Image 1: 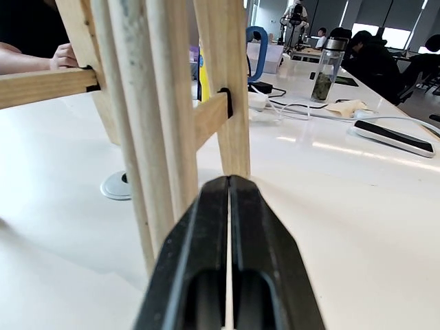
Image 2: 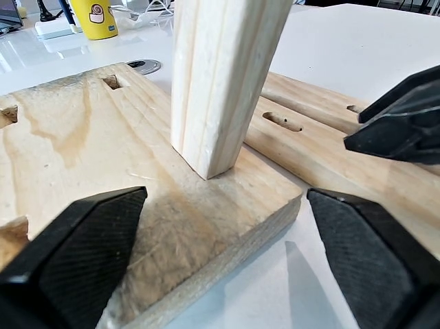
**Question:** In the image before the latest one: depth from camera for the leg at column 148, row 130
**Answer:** ~9.5 cm.

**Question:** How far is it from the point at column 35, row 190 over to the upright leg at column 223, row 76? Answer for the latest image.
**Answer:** ~10.4 cm.

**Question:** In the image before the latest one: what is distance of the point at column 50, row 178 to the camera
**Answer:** ~24.7 cm.

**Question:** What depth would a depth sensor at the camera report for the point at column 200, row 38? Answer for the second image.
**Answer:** ~7.4 cm.

